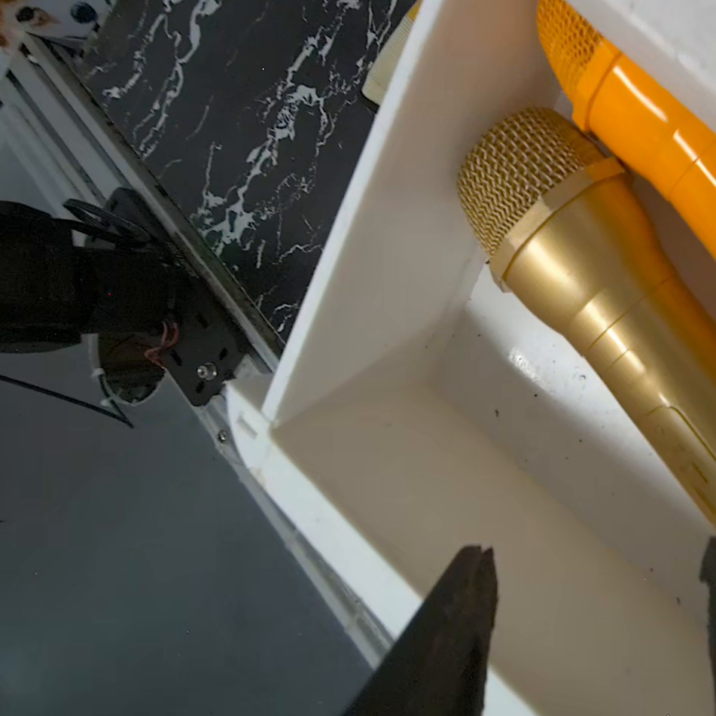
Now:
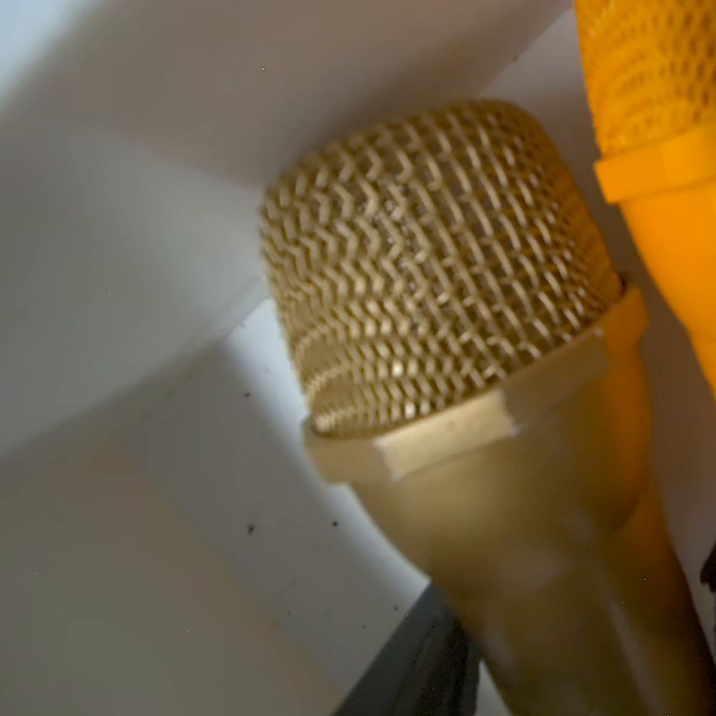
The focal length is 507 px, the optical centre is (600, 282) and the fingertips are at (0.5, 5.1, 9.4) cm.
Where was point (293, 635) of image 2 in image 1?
[528, 474]
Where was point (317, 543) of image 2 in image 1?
[531, 413]
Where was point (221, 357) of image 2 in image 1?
[463, 320]
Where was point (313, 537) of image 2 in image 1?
[528, 410]
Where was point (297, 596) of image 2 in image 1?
[524, 448]
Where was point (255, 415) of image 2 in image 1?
[486, 347]
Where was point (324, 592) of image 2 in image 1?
[537, 442]
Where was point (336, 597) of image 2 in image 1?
[545, 444]
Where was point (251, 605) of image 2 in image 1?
[503, 458]
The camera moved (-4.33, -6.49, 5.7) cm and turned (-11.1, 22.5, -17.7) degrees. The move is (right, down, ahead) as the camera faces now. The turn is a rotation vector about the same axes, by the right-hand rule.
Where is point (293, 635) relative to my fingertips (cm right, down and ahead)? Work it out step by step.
Match in image 1: (528, 474)
Lens distortion: small
With the camera's turn undone = (528, 474) rotated by (11.1, -22.5, 17.7) degrees = (263, 324)
Parallax in y = 324 - 635 = -311 px
Pixels from centre = 324 - 282 = 42 px
Depth = (focal length × move down - pixels from centre × move ahead) / parallax = (507 × (-6.49) - 42 × 5.7) / (-311) = (-3290.43 - 239.4) / (-311) = -3529.83 / (-311) = 11.3 cm
Right of the camera ≈ -6.8 cm
Down from the camera ≈ 7.3 cm
From the fingertips = (right, down, depth) - fingertips = (-6.8, 7.3, 11.3) - (0.5, 5.1, 9.4) = (-7.3, 2.2, 1.9) cm
Between the fingers? no
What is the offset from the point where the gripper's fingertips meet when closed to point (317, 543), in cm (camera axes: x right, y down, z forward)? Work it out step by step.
Match in image 1: (531, 413)
Lens distortion: small
With the camera's turn undone = (531, 413) rotated by (11.1, -22.5, 17.7) degrees = (284, 261)
Parallax in y = 261 - 543 = -282 px
Pixels from centre = 261 - 282 = -21 px
Depth = (focal length × move down - pixels from centre × move ahead) / parallax = (507 × (-6.49) - (-21) × 5.7) / (-282) = (-3290.43 - (-119.7)) / (-282) = -3170.73 / (-282) = 11.2 cm
Right of the camera ≈ -6.3 cm
Down from the camera ≈ 5.4 cm
From the fingertips = (right, down, depth) - fingertips = (-6.3, 5.4, 11.2) - (0.5, 5.1, 9.4) = (-6.8, 0.3, 1.8) cm
Between the fingers? no
